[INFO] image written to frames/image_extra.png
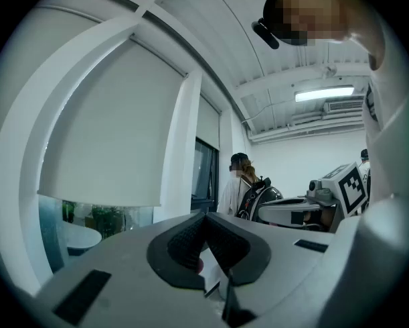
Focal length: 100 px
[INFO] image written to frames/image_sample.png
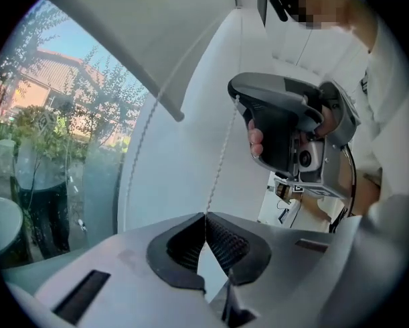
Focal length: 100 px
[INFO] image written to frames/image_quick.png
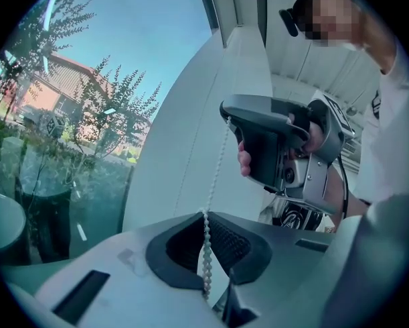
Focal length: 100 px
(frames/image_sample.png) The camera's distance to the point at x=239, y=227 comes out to 0.07 m.
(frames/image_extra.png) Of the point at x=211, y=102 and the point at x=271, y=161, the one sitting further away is the point at x=271, y=161.
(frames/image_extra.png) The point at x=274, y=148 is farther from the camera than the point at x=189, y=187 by 1.51 m.
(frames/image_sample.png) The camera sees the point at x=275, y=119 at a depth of 0.09 m.
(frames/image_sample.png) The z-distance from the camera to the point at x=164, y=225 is 0.07 m.
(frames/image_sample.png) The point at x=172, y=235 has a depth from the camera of 0.06 m.
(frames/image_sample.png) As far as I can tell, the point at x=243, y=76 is 0.08 m from the camera.
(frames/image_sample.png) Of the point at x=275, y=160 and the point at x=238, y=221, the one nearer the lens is the point at x=238, y=221.
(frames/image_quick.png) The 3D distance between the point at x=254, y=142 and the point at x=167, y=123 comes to 0.28 m.
